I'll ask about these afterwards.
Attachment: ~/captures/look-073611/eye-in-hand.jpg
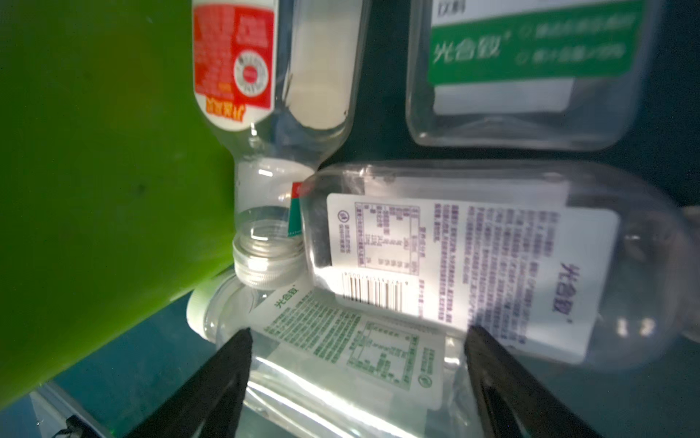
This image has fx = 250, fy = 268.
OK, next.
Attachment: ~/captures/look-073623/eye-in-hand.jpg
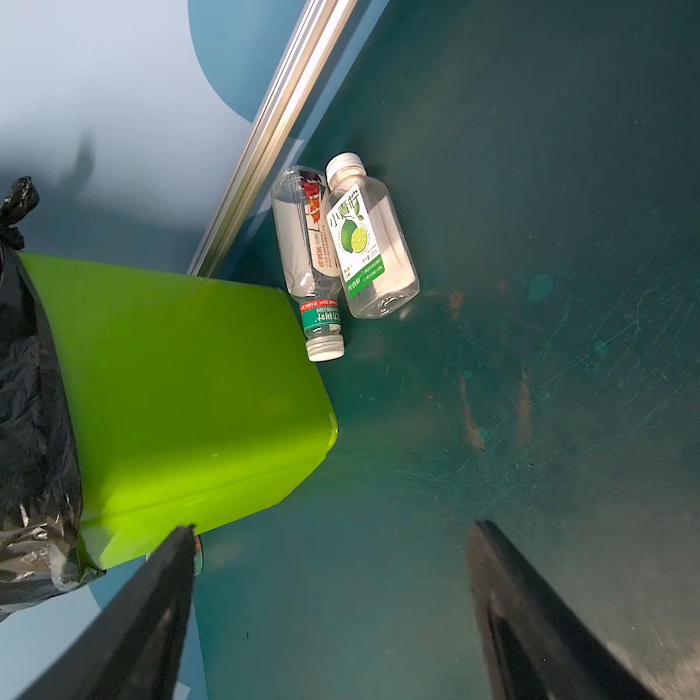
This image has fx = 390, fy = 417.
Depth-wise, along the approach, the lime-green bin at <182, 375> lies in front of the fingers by 262 mm.
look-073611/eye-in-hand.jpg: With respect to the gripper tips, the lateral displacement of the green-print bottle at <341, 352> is 3 mm to the left.
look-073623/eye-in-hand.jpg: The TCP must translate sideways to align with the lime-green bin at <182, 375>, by 132 mm to the left.
